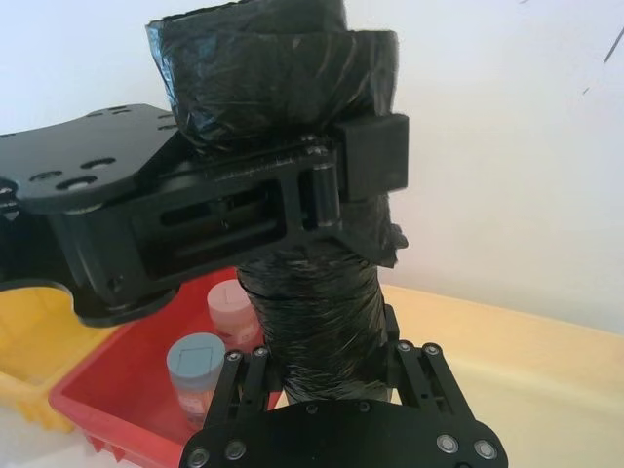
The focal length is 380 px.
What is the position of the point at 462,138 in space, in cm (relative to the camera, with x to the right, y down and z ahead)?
(14.6, -9.3, 37.4)

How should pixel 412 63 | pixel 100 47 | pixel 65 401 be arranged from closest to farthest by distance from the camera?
pixel 65 401, pixel 412 63, pixel 100 47

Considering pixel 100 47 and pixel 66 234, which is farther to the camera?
pixel 100 47

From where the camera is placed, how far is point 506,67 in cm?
32.9

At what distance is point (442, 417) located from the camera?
10.8cm

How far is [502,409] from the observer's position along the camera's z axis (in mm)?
370

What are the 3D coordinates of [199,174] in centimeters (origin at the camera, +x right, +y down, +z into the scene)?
(-2.2, -1.2, 7.3)

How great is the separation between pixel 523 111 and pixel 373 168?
314 millimetres

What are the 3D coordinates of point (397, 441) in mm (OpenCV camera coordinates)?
(22, 55, 102)

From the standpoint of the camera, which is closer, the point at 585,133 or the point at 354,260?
the point at 354,260

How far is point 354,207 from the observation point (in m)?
0.100

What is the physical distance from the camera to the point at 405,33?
351 millimetres

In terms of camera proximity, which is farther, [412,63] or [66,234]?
[412,63]

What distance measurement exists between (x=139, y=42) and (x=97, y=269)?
18.68 inches

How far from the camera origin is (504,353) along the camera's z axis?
0.397 m

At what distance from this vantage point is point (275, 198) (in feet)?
0.294

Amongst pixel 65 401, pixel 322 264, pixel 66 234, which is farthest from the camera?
pixel 65 401

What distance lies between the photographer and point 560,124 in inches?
13.14

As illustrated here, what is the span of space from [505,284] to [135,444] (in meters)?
0.392

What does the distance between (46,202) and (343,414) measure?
0.092 m

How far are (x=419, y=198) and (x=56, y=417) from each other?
1.342 feet

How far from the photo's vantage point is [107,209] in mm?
63

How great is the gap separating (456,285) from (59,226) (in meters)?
0.450
